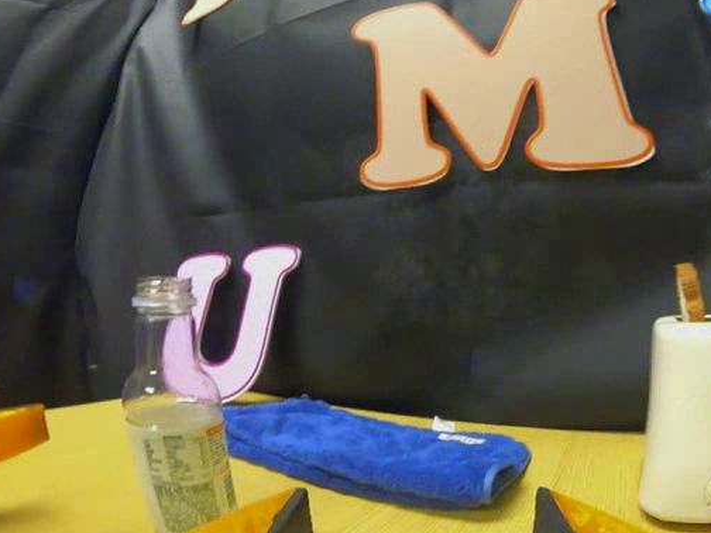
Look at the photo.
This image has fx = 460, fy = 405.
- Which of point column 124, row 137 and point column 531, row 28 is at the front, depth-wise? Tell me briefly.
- Point column 531, row 28, it seems.
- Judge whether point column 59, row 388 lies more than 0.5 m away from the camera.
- yes
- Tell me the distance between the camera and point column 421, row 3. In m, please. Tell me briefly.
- I'd estimate 0.619 m.
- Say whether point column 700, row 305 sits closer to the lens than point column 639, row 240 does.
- yes
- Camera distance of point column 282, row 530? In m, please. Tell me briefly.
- Estimated at 0.108 m.
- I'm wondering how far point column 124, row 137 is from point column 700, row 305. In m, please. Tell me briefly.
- 1.229 m or so.
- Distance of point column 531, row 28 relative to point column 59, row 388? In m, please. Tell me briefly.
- Estimated: 1.315 m.
